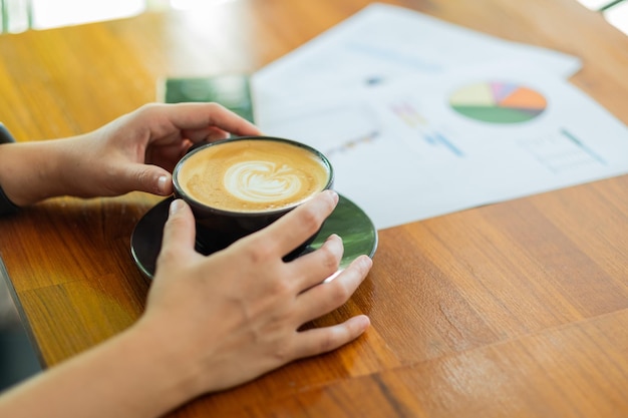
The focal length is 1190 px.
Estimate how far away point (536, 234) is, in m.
0.74
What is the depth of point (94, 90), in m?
0.90
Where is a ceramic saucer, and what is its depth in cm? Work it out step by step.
Location: (335, 224)
Edge pixels: (130, 240), (375, 230)
Apparent size = sqrt((375 - 130)^2 + (240 - 230)^2) = 245 px
Actual size: about 14.8 cm
Depth = focal length * actual size / apparent size = 1190 * 14.8 / 245 = 71.9 cm
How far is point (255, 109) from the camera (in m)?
0.89
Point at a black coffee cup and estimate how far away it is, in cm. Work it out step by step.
Location: (247, 184)
Edge pixels: (177, 196), (331, 166)
Apparent size = sqrt((331 - 177)^2 + (196 - 166)^2) = 157 px
Actual size: about 9.3 cm
Depth = focal length * actual size / apparent size = 1190 * 9.3 / 157 = 70.5 cm
